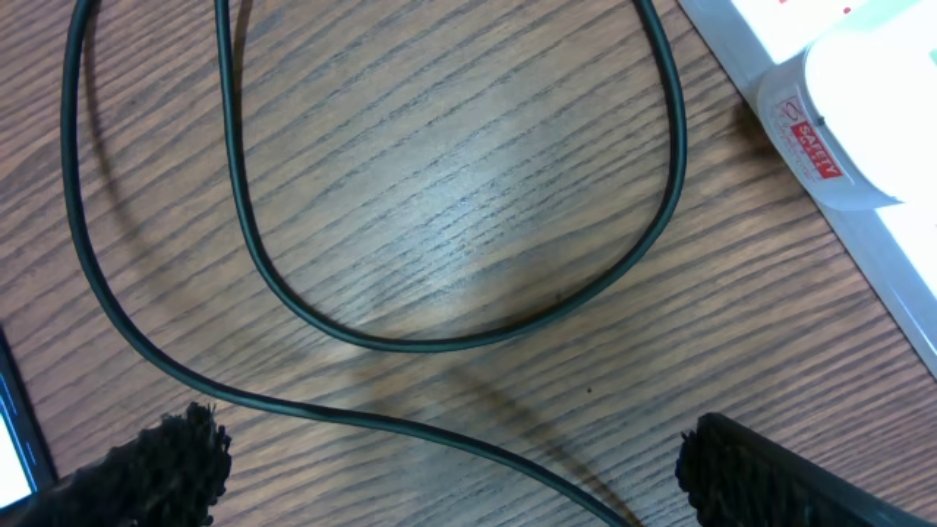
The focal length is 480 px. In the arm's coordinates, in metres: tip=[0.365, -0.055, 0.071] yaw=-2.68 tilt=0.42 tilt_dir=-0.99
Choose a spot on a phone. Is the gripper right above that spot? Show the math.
Phone: pixel (27, 469)
Going straight down, the gripper lands at: (476, 352)
Gap right in the image ~ -0.170 m
Gap up in the image ~ -0.046 m
Image right, in the arm's axes = (cos(yaw), sin(yaw)) = (cos(-2.68), sin(-2.68)) = (-0.895, -0.445)
Image up, in the arm's axes = (-sin(yaw), cos(yaw)) = (0.445, -0.895)
Move = gap right * image right + gap up * image up = -0.170 * (-0.895, -0.445) + (-0.046) * (0.445, -0.895) = (0.132, 0.117) m
Target = tip + move = (0.365, -0.055) + (0.132, 0.117) = (0.497, 0.062) m
Length of the move = sqrt(0.132**2 + 0.117**2) = 0.176 m
Lined up (within 0.02 m)? 0.176 >= 0.02, so no
